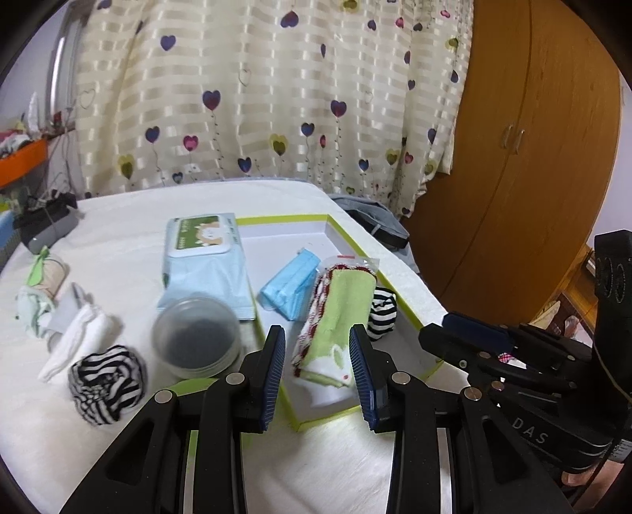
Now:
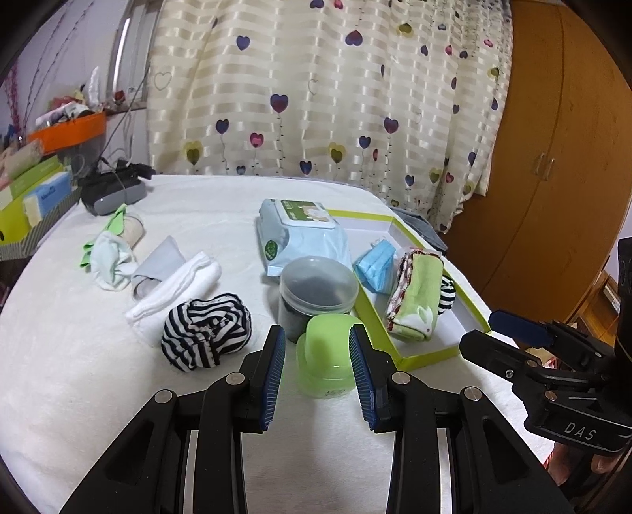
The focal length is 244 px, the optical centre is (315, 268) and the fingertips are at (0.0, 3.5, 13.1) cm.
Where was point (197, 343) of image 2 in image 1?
[94, 401]
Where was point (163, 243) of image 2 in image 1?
[65, 294]
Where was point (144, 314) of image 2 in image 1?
[51, 374]
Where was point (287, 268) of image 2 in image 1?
[161, 317]
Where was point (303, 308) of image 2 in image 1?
[173, 368]
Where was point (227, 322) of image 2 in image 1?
[119, 378]
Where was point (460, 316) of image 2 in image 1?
[407, 336]
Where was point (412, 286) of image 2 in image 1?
[326, 317]
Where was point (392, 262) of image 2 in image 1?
[314, 278]
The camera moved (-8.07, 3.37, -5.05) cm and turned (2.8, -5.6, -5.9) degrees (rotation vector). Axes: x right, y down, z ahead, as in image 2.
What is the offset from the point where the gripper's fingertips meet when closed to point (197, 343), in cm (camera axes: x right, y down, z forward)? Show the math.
Match in image 1: (94, 401)
Lens distortion: too large to triangulate
Estimated depth ≈ 17.2 cm
Right of the camera ≈ -9.4 cm
Down from the camera ≈ 5.9 cm
Offset = (right, down, depth) - fingertips = (-9.4, 5.9, 17.2) - (0.0, 3.5, 13.1) = (-9.4, 2.4, 4.1) cm
If I closed now, would that point be between the fingertips? no
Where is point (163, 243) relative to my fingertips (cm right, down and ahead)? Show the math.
Match in image 1: (65, 294)
Lens distortion: too large to triangulate
Estimated depth ≈ 22.4 cm
Right of the camera ≈ -16.3 cm
Down from the camera ≈ -2.7 cm
Offset = (right, down, depth) - fingertips = (-16.3, -2.7, 22.4) - (0.0, 3.5, 13.1) = (-16.3, -6.2, 9.3) cm
If I closed now, would that point be between the fingertips? no
